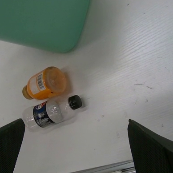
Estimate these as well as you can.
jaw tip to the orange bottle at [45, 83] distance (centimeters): 23.1
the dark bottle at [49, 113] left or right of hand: left
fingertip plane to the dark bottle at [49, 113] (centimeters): 14.7
